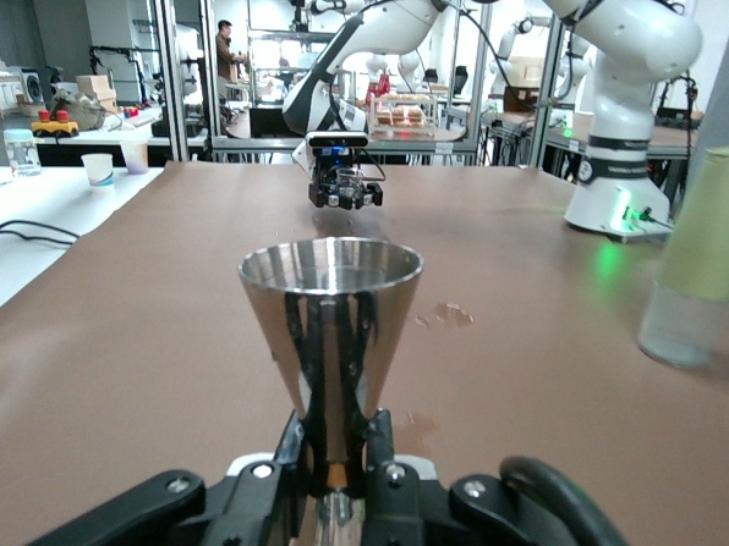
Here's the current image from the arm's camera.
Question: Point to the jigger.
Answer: (332, 308)

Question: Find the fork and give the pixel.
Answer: Not in frame

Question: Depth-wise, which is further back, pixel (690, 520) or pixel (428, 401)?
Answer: Pixel (428, 401)

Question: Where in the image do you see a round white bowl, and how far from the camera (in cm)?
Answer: No round white bowl visible

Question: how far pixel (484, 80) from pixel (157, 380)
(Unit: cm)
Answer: Around 203.6 cm

